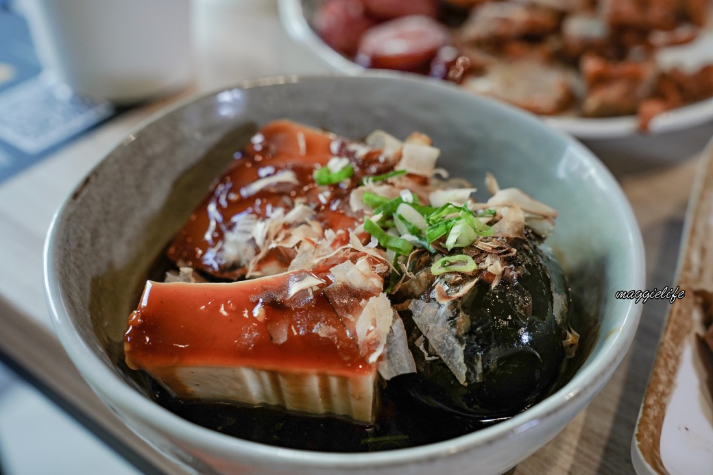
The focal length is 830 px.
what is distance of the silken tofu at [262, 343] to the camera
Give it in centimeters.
Its depth is about 17.2 centimeters.

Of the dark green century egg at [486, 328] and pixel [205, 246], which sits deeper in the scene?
My answer is pixel [205, 246].

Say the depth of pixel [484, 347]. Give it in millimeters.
It's 172 millimeters away.

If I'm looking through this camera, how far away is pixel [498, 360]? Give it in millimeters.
About 172 millimeters.

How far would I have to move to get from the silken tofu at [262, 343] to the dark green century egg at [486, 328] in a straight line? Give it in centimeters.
About 4.7 centimeters, straight-line.

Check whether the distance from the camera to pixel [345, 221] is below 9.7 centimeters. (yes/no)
no

